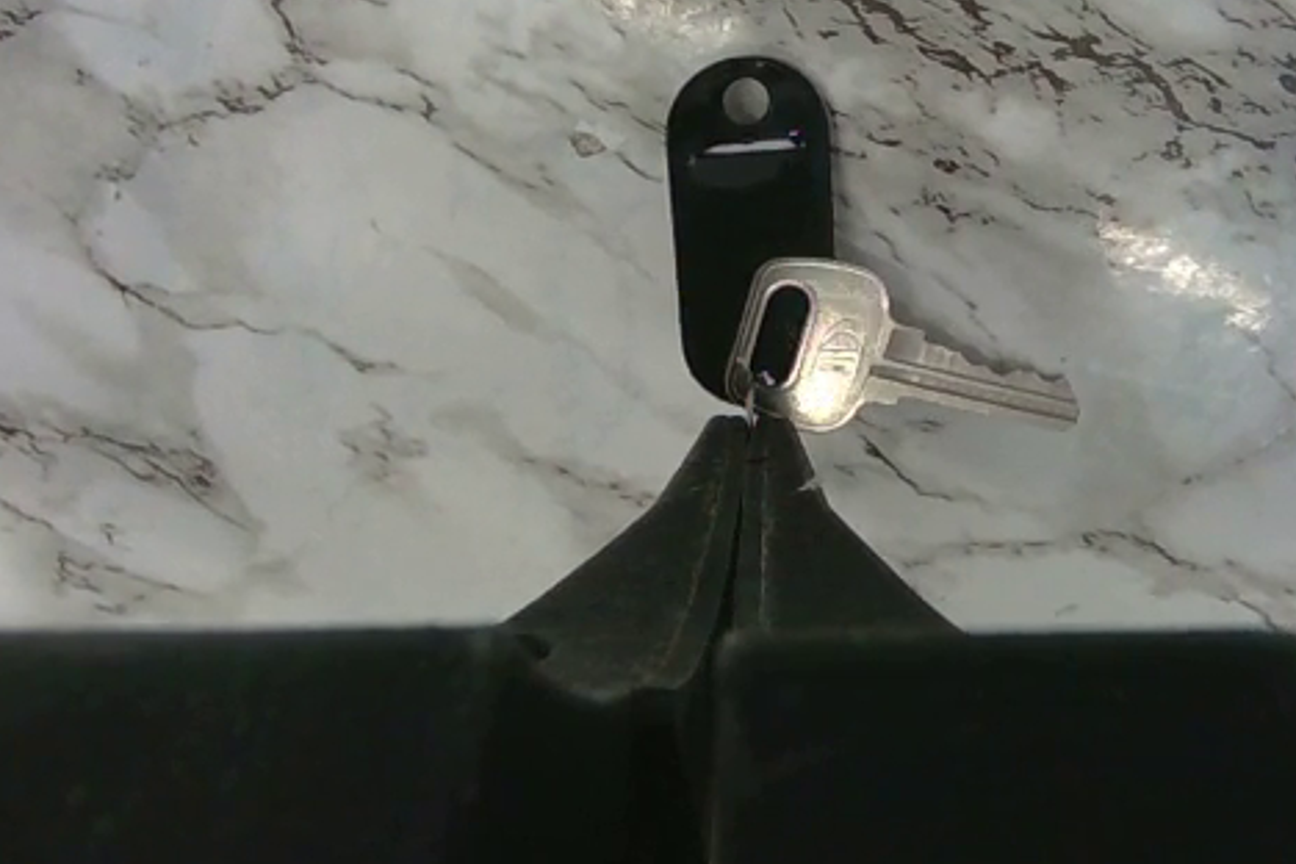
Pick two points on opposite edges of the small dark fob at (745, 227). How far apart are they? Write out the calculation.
Physical size ≈ 2.3 cm
Edges: (675, 233), (832, 221)
Size in pixels = √((832 - 675)² + (233 - 221)²) = 157 px
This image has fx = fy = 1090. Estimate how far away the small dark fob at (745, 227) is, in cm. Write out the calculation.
Distance from the camera = focal length · physical size / size in pixels = 1090 · 2.3 / 157 = 16.0 cm
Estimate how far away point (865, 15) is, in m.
0.141
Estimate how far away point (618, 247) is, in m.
0.163
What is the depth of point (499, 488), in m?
0.190
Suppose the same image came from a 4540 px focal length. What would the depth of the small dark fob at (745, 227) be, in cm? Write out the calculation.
Distance from the camera = focal length · physical size / size in pixels = 4540 · 2.3 / 157 = 66.5 cm
